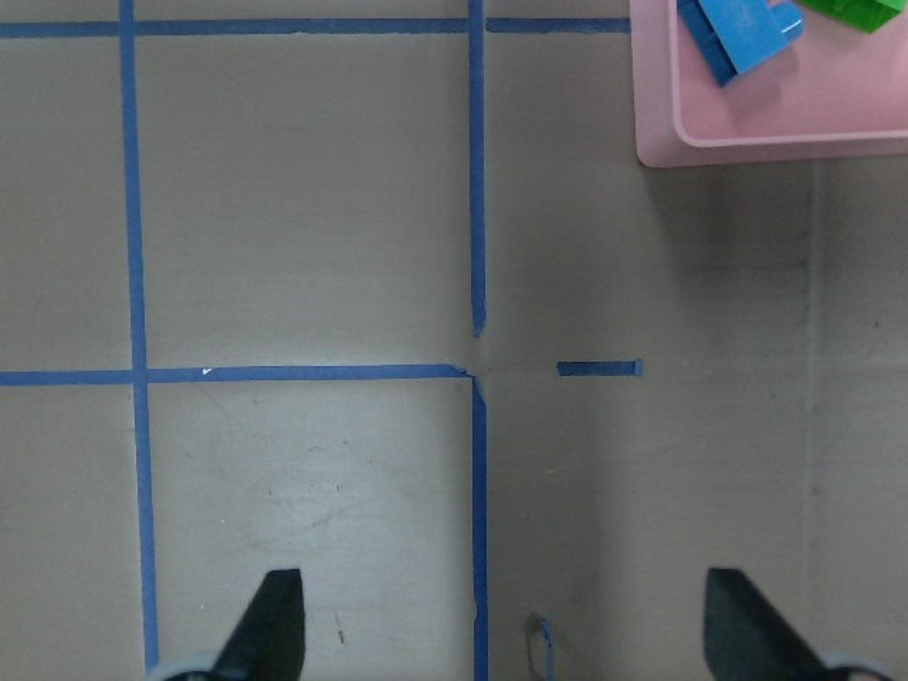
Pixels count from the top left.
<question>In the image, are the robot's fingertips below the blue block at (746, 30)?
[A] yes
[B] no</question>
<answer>A</answer>
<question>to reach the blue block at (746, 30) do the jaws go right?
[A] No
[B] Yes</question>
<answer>B</answer>
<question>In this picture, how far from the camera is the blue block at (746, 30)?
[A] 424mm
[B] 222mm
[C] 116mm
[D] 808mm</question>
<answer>A</answer>
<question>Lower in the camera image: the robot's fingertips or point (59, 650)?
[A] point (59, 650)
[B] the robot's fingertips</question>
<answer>A</answer>
